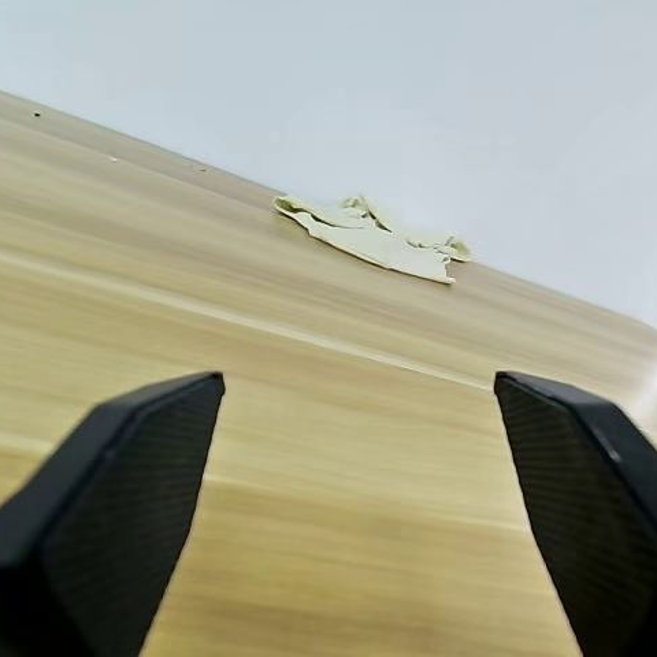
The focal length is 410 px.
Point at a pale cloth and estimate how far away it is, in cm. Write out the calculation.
Position in the image: (368, 236)
Edge pixels: (285, 195), (449, 265)
Size in pixels = √((449 − 285)² + (265 − 195)²) = 178 px
True size ≈ 23.2 cm
Distance = focal length × true size / size in pixels = 410 × 23.2 / 178 = 53.4 cm
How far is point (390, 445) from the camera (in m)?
0.192
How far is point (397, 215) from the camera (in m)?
0.578
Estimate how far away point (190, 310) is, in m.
0.238
